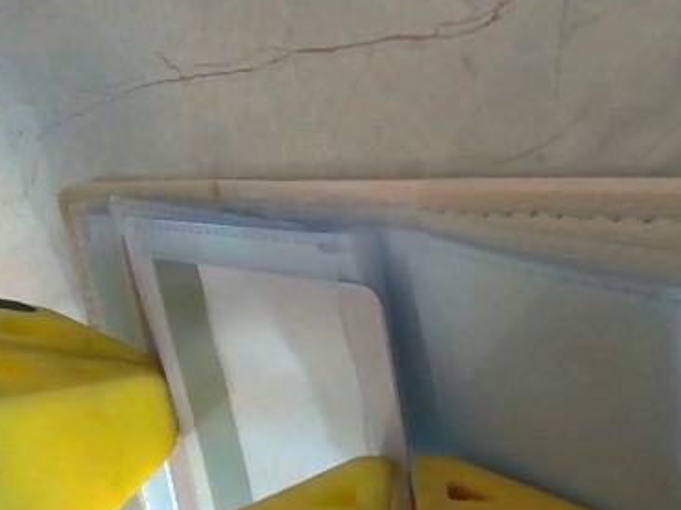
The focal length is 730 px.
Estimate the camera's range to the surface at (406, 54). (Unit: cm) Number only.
7.9
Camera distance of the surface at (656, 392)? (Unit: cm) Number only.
7.0
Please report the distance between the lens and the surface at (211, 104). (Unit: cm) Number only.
11.1
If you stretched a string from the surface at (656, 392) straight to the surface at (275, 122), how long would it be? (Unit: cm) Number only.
6.0
